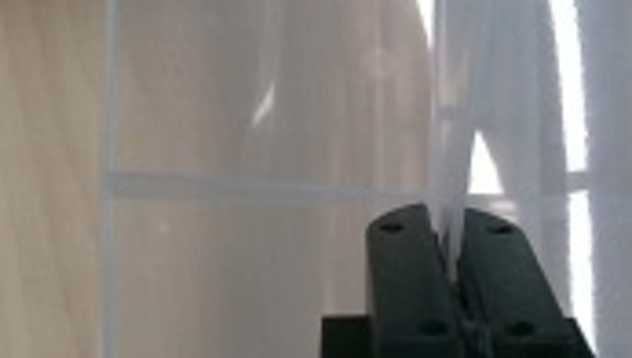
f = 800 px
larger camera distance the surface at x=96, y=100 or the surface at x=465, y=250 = the surface at x=96, y=100
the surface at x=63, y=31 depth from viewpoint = 28.6 centimeters
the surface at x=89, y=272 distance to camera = 28.0 centimeters
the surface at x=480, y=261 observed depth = 9.4 centimeters
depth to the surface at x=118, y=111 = 27.5 centimeters
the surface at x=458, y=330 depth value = 8.1 centimeters
